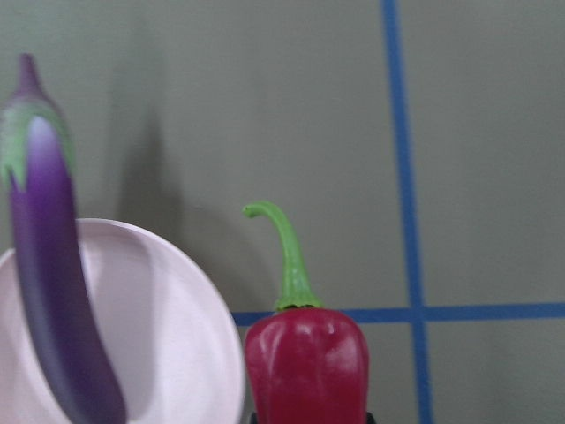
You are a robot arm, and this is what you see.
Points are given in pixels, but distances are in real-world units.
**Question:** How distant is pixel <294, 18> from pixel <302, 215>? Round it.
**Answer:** 14 centimetres

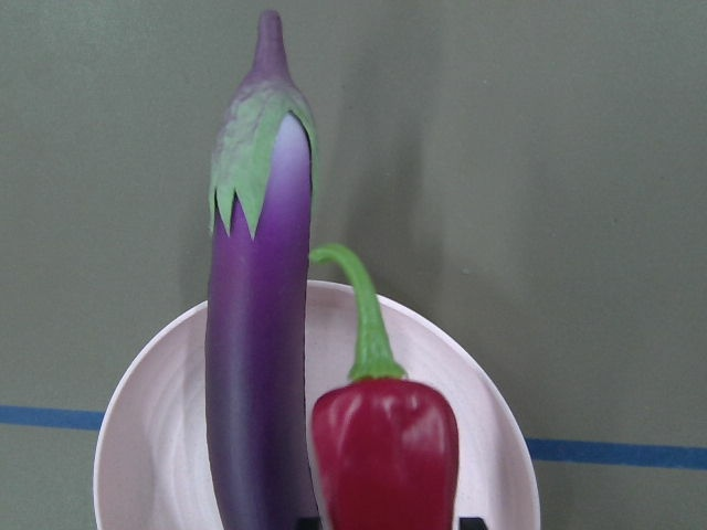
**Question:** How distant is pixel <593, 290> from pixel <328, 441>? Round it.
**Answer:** 15 centimetres

